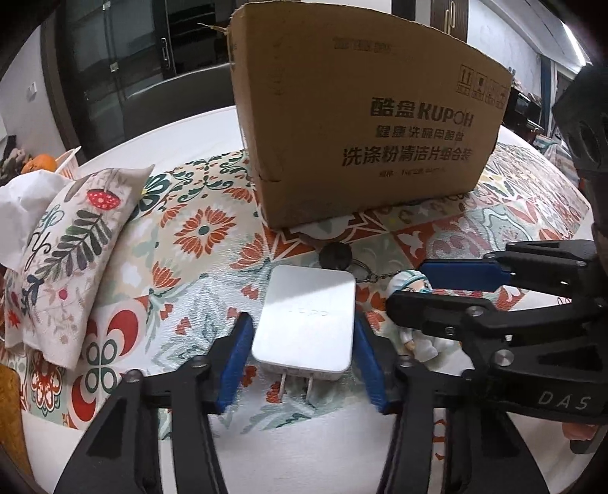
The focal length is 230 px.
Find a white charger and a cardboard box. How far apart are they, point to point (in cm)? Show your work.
White charger: at (303, 336), depth: about 9.8 cm
Cardboard box: at (361, 108), depth: about 10.9 cm
Offset across the image: about 12.3 cm
Depth offset = 10.9 - 9.8 = 1.1 cm
Straight-line distance = sqrt(offset across the image^2 + depth offset^2) = sqrt(12.3^2 + 1.1^2) = 12.3 cm
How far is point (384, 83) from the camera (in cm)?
9.7
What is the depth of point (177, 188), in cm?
22.0
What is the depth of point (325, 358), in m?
0.092
